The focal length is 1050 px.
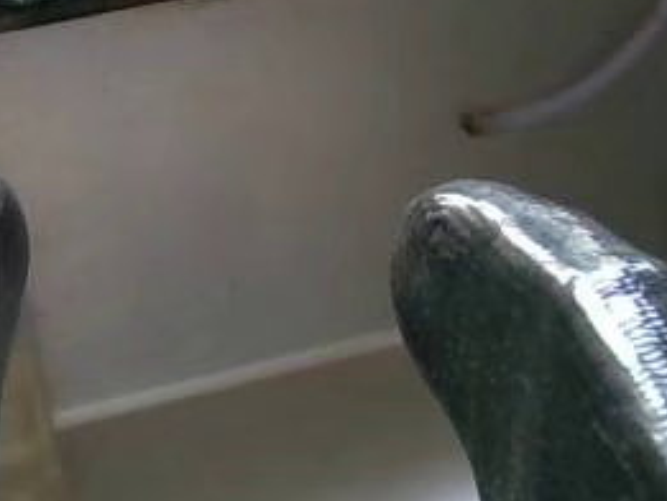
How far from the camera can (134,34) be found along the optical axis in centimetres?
49.7

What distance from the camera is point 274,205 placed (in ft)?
1.868

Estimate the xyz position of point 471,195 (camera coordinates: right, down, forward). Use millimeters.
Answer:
(12, -5, 95)

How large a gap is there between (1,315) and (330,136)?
0.482 meters

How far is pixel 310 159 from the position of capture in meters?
0.565

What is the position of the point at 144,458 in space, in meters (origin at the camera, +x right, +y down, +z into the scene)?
(-0.103, 0.112, 0.562)

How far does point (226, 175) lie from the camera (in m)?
0.551

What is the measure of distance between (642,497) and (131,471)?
1.686ft

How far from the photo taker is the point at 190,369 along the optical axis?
598 millimetres

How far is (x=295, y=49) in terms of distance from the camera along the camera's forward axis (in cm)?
53.3

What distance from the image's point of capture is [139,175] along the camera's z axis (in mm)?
533

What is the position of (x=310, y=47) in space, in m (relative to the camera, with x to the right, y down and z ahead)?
(-0.012, -0.106, 0.536)

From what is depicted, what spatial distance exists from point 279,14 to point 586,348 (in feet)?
1.536

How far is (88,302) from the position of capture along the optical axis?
1.819ft

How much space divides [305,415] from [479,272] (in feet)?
1.674

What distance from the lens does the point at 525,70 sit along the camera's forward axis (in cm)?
58.7

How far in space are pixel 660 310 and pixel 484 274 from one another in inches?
0.69
